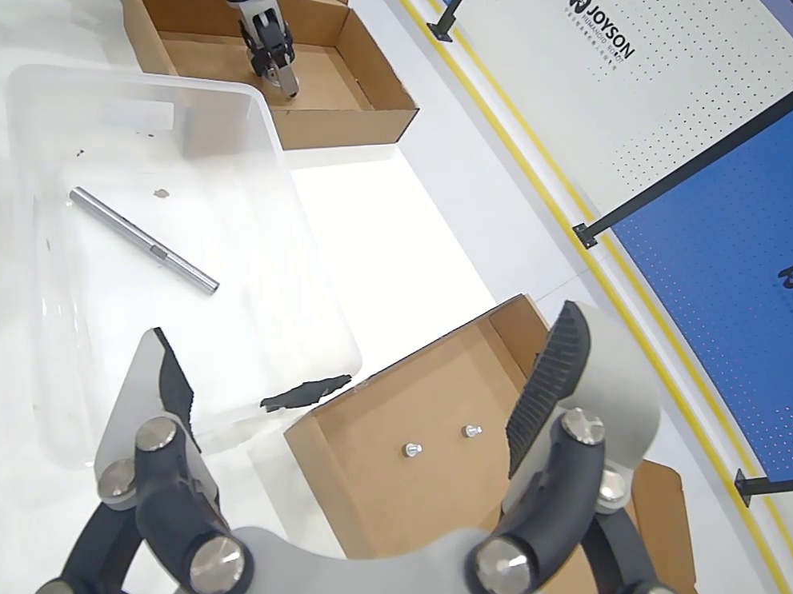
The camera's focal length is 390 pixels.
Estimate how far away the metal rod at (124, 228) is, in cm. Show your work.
True size ≈ 15.4 cm
Endpoints: (71, 191), (215, 291)
Size in the image = √((215 - 71)² + (291 - 191)²) = 175 px
Depth = focal length × true size / size in the image = 390 × 15.4 / 175 = 34.3 cm
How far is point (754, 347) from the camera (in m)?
1.44
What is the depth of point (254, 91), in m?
0.37
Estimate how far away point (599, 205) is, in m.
1.81
